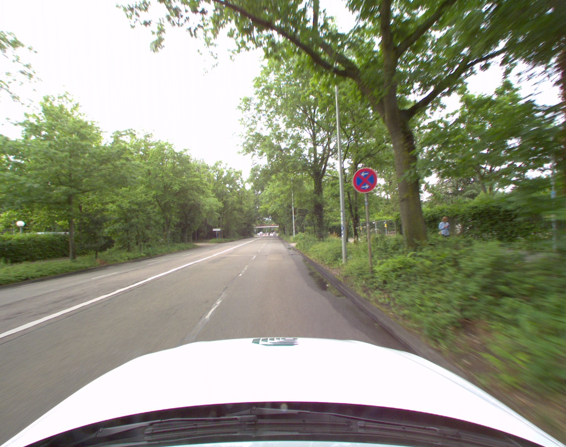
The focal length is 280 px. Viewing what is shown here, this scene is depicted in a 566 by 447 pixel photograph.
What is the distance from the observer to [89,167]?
14878mm

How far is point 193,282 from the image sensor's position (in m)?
8.28

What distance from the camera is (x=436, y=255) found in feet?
17.7

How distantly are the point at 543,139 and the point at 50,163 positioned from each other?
1868 centimetres

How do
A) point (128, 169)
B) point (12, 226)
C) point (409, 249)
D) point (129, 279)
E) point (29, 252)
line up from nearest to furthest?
point (409, 249)
point (129, 279)
point (128, 169)
point (29, 252)
point (12, 226)

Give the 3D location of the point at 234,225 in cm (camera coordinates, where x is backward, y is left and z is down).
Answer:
(-7803, 1394, 65)

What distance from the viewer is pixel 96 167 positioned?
1476cm

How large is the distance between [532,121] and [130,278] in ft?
35.3

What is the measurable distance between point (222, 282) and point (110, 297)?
2940 mm

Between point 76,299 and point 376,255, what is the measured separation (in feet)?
25.3

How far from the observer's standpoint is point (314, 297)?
21.1 feet

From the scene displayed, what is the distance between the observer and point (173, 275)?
9.90 metres

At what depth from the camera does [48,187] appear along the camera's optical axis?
46.1 feet

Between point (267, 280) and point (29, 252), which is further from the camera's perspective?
point (29, 252)

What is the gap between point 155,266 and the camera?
1390 centimetres

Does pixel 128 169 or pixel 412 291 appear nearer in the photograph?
pixel 412 291

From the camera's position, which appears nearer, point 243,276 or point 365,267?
point 365,267

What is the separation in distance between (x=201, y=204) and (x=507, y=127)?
109 feet

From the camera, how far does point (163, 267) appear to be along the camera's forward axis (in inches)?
485

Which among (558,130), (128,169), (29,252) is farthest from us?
(29,252)

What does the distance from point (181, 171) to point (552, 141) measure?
2954 centimetres

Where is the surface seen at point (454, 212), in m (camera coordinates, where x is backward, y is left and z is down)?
(-17.27, -10.21, -0.64)

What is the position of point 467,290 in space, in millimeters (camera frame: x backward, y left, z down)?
(-3842, -2454, 888)
